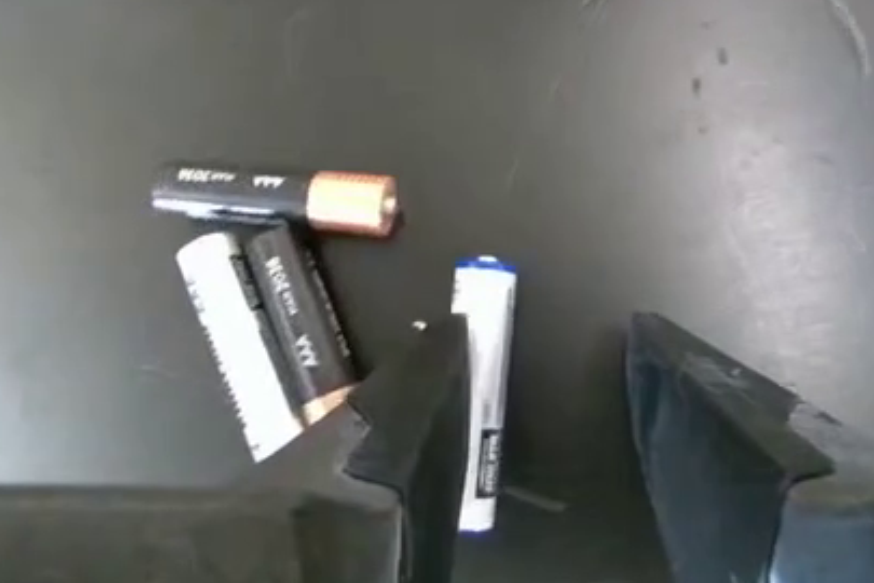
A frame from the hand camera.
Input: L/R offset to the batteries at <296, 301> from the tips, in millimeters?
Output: left by 39 mm
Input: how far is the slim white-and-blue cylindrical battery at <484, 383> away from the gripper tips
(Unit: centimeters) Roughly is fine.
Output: 1 cm
